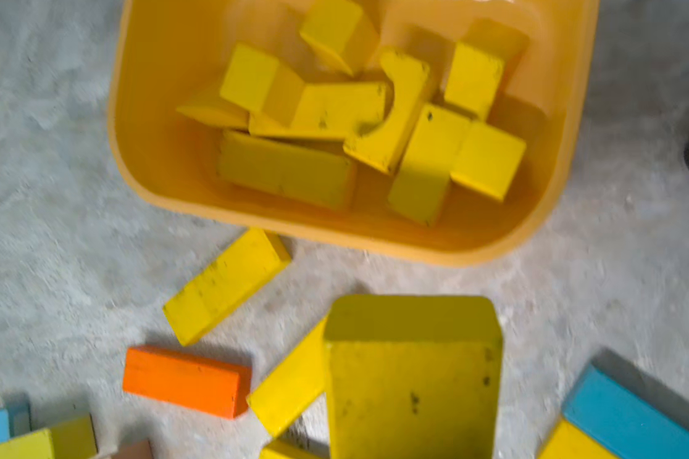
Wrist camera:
Operator: What gripper opening do I need for the orange bar @ (190, 381)?
Robot: ~3.1 cm
Operator: Of the blue bar @ (610, 414) and the orange bar @ (190, 381), which one is farther from the camera?
Robot: The orange bar
Operator: What's the depth to the long yellow block @ (255, 258)?
Robot: ~25.8 cm
